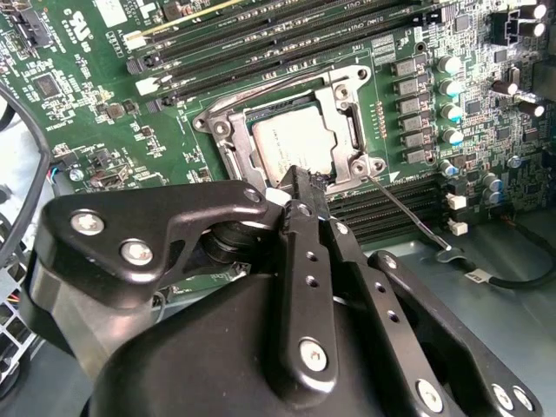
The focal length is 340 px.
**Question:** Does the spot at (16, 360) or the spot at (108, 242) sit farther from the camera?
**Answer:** The spot at (16, 360).

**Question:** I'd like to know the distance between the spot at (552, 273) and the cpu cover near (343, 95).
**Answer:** 14.7 cm.

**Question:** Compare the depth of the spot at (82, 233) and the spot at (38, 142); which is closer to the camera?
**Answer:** The spot at (82, 233).

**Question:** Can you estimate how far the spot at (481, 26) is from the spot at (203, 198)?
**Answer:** 17.2 cm.

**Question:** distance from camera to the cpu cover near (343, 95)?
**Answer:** 18.6 cm.

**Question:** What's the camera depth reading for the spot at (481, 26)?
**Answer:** 17.5 cm.

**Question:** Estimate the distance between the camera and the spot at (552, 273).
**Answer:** 18.1 cm.

